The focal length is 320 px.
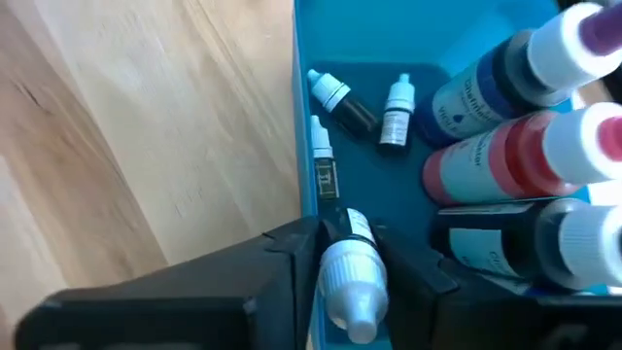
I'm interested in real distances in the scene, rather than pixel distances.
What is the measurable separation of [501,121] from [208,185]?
0.142 meters

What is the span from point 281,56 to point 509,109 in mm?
119

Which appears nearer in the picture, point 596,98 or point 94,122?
point 94,122

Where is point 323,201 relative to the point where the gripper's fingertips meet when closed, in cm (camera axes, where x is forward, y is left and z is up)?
(5.5, 0.8, 0.6)

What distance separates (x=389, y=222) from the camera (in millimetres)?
178

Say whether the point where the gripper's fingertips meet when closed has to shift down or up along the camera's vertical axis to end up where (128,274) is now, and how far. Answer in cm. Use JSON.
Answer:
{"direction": "down", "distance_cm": 2.8}

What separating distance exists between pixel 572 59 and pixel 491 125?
43 mm

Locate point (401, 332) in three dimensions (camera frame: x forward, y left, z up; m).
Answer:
(0.077, -0.021, -0.038)

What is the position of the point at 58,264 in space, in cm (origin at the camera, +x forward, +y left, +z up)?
(14.2, 11.7, -4.0)

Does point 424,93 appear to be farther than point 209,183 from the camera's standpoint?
Yes

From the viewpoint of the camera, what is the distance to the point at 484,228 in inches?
5.58

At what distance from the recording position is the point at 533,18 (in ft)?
0.498

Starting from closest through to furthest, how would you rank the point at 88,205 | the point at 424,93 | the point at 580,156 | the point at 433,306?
1. the point at 433,306
2. the point at 580,156
3. the point at 88,205
4. the point at 424,93

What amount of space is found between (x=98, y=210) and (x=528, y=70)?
195 millimetres

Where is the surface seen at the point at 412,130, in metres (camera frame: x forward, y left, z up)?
(0.184, -0.055, 0.027)

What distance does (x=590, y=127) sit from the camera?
0.101 m

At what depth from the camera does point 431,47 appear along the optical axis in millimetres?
185

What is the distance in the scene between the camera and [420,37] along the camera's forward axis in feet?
0.581

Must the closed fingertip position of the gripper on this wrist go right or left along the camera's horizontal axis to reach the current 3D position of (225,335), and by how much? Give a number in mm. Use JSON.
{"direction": "left", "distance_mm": 21}

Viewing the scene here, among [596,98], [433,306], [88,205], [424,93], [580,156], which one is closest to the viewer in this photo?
[433,306]

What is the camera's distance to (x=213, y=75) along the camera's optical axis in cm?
17.0

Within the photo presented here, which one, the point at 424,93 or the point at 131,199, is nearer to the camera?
the point at 131,199

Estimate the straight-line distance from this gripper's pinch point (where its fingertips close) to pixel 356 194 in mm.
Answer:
69

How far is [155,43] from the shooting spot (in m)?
0.165

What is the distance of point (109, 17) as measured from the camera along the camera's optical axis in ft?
0.530

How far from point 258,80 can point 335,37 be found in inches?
1.90

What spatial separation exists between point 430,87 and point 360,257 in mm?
153
